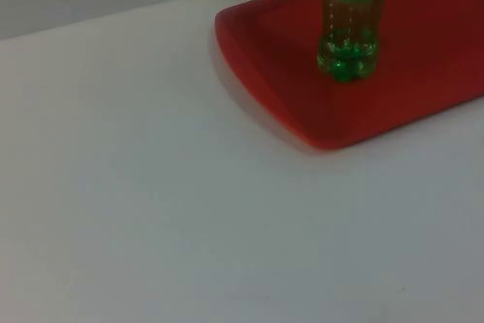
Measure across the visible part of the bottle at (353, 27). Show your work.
Physical size ≈ 5.3 cm
Opposite edges: (322, 26), (377, 28)
Apparent size = sqrt((377 - 322)^2 + (28 - 26)^2) = 55 px
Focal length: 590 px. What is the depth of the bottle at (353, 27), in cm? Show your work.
Depth = focal length * physical size / apparent size = 590 * 5.3 / 55 = 56.9 cm
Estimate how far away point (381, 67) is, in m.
0.629
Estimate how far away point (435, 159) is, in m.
0.543
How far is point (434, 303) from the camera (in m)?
0.449
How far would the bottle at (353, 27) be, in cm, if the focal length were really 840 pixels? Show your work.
Depth = focal length * physical size / apparent size = 840 * 5.3 / 55 = 80.9 cm
